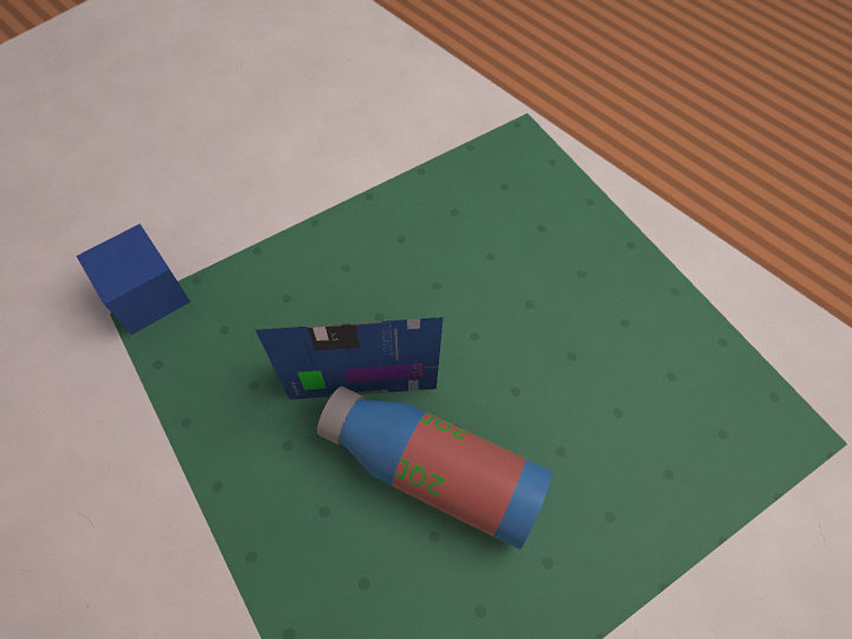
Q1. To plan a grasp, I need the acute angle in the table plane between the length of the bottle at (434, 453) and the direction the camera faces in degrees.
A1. 66°.

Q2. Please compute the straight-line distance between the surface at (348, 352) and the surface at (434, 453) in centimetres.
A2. 7 cm.

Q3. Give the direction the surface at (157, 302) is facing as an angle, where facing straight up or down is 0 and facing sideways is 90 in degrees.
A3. 90°.

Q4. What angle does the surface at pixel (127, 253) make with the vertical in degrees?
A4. 90°.

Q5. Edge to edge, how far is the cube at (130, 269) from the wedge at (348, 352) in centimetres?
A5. 8 cm.

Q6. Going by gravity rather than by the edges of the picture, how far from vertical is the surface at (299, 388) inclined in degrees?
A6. 0°.

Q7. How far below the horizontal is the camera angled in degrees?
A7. 62°.

